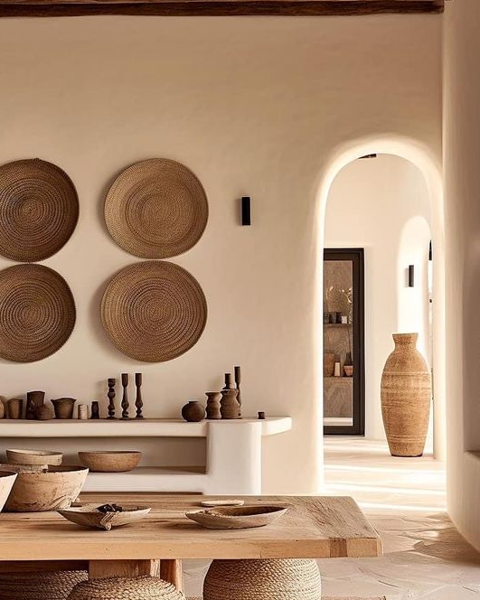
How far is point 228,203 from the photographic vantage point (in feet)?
21.2

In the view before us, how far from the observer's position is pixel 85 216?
6.43m

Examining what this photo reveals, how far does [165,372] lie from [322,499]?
300 cm

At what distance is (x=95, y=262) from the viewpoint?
21.0 feet

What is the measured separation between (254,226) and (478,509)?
8.00 feet

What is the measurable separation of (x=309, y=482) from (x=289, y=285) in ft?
4.38

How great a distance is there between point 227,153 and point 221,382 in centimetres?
155

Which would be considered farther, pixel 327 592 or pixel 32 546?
pixel 327 592

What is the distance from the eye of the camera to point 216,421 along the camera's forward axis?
225 inches

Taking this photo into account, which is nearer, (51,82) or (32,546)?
(32,546)

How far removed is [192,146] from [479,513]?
3054 mm

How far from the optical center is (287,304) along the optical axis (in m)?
6.42

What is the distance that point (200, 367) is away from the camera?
6362 mm

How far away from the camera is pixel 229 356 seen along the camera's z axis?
639 cm

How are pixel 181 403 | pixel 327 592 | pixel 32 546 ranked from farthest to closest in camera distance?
pixel 181 403
pixel 327 592
pixel 32 546

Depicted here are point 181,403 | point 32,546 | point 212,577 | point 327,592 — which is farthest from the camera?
point 181,403

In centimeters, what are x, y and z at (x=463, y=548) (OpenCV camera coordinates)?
(119, 132, 506)

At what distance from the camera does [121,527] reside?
279 centimetres

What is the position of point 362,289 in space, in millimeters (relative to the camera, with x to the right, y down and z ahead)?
(1463, -123, 11493)

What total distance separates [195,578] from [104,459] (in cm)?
122

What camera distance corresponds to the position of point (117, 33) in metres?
6.51

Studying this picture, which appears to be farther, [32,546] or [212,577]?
[212,577]

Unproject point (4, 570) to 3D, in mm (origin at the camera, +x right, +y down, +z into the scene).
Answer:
(-732, 842, 2928)
